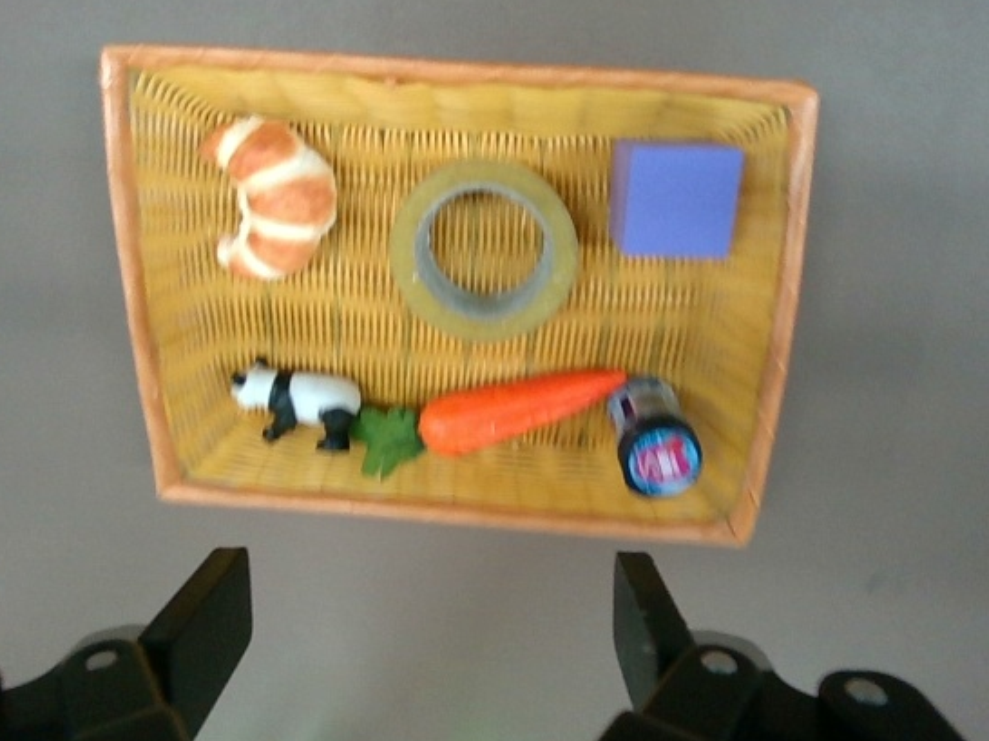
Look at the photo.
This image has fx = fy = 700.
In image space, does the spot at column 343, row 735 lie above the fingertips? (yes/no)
no
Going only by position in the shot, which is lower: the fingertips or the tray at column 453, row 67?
the fingertips
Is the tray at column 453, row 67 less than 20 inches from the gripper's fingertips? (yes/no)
yes
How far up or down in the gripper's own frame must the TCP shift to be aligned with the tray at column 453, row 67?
up by 7.3 inches
